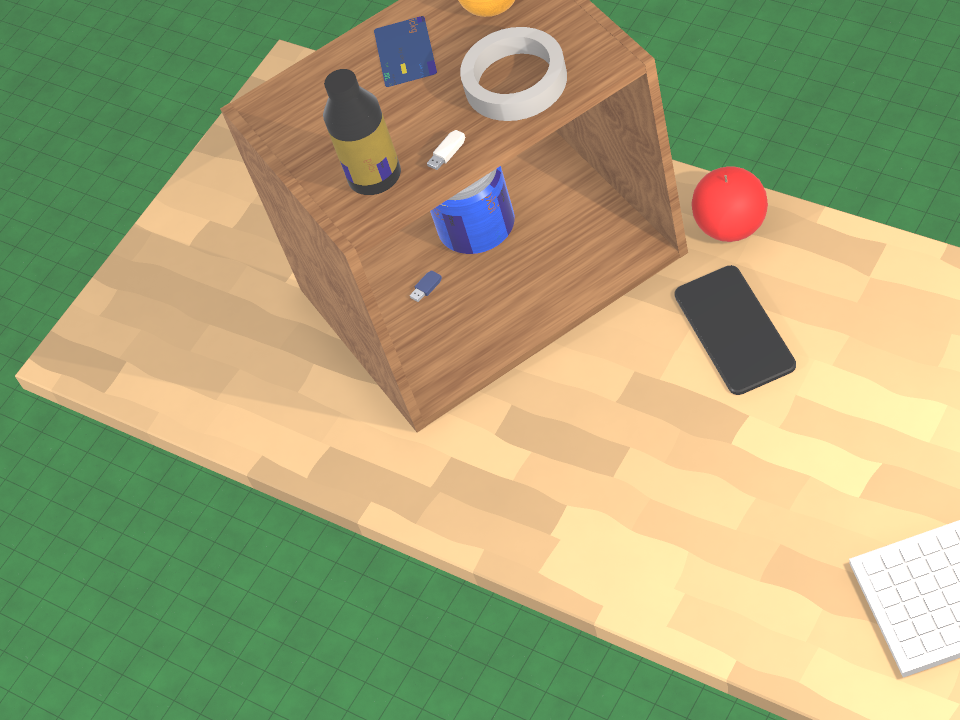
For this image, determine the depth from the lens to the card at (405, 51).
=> 1.97 metres
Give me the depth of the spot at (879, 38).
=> 3.46 metres
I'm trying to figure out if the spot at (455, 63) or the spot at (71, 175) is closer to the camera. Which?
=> the spot at (455, 63)
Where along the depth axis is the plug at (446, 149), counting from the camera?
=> 1.87 metres
